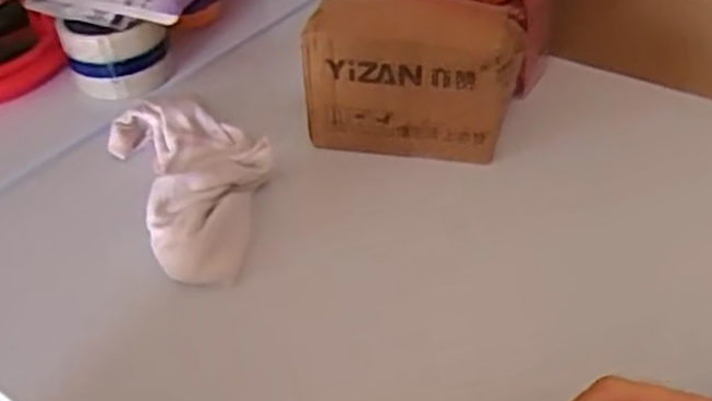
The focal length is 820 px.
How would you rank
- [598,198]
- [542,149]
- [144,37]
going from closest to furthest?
[598,198]
[542,149]
[144,37]

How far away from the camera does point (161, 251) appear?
542 millimetres

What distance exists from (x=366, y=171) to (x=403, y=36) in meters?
0.112

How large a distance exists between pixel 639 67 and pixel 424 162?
0.208m

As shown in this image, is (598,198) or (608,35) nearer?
(598,198)

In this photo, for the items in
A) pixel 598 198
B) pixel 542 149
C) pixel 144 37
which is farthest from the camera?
pixel 144 37

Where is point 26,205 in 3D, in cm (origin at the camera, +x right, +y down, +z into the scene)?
(-25.0, 0.4, 63.5)

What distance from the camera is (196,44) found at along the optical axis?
2.624 ft

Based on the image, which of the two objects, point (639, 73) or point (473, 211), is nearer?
point (473, 211)

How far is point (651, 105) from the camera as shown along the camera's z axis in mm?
659

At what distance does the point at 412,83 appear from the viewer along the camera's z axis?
1.957 ft

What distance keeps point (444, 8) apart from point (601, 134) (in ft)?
0.497

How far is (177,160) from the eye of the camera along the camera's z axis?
2.084 feet

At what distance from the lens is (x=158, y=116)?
64.0 centimetres

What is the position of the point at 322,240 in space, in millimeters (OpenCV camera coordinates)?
(-25, 29, 609)

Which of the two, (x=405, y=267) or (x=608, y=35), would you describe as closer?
(x=405, y=267)

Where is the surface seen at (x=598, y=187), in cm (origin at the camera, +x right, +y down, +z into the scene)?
(16.9, -0.9, 57.0)

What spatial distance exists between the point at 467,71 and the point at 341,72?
0.301 ft

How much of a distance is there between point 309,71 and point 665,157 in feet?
0.868

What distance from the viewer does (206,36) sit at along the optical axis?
0.810 m

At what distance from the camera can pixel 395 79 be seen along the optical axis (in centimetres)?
59.6

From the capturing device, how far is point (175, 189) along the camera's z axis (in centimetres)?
55.8

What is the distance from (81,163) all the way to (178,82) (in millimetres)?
128
